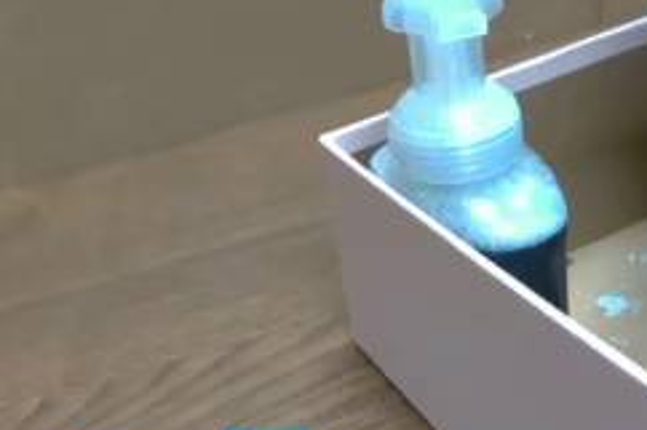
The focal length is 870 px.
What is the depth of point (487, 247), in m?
0.273
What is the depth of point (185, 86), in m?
0.603
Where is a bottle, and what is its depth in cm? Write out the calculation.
Pixel: (455, 161)
Edge pixels: (377, 176), (523, 131)
Size in the image = √((523 − 377)² + (176 − 131)²) = 153 px
True size ≈ 5.0 cm
Depth = focal length × true size ÷ size in the image = 870 × 5.0 ÷ 153 = 28.4 cm
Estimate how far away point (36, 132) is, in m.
0.598
